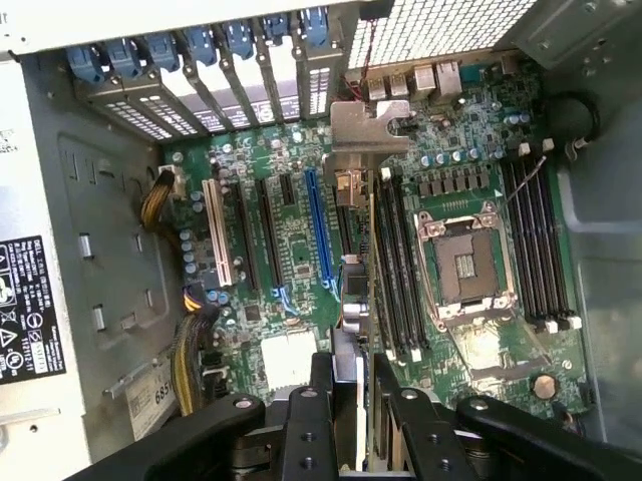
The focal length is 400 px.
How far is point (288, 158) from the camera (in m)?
0.328
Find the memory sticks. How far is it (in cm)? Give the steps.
Position in the image: (397, 271)
Opposite edges: (382, 179), (410, 349)
Size in the image = sqrt((410 - 382)^2 + (349 - 179)^2) = 172 px
Physical size: about 14.1 cm
Depth = focal length * physical size / size in the image = 400 * 14.1 / 172 = 32.8 cm
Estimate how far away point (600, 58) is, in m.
0.263
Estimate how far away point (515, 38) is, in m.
0.276
